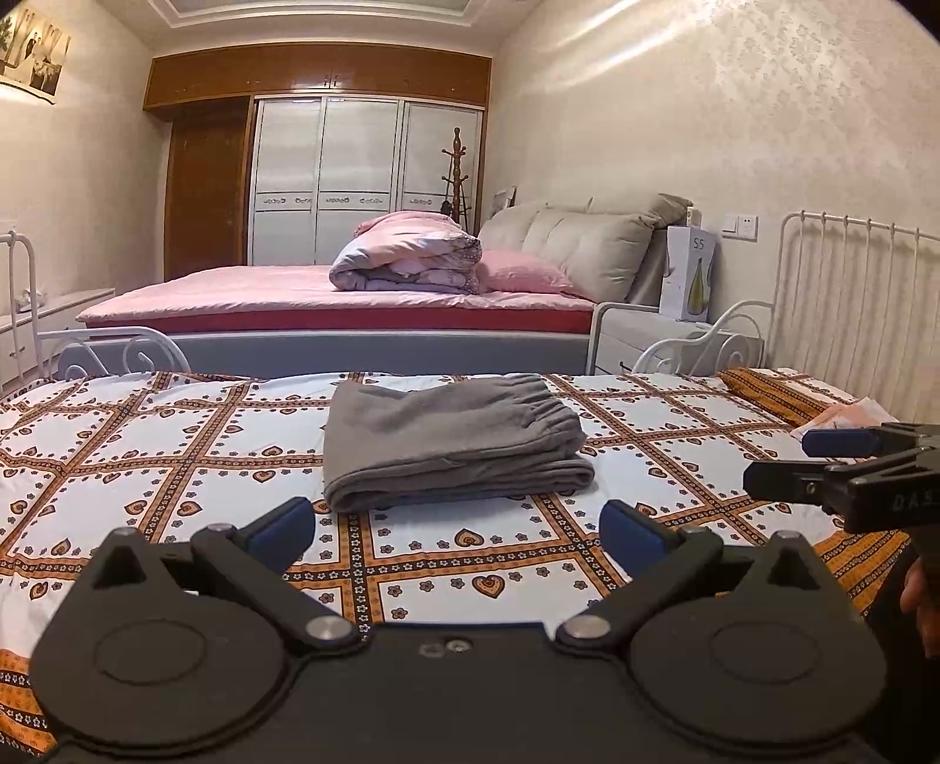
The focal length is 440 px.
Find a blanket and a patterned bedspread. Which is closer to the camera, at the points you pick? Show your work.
Blanket: at (399, 250), depth ≈ 143.6 cm
Patterned bedspread: at (164, 455), depth ≈ 45.4 cm
Depths: 45.4 < 143.6
Answer: patterned bedspread
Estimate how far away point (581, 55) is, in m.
1.973
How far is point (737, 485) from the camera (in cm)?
48.6
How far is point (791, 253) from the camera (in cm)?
100.7
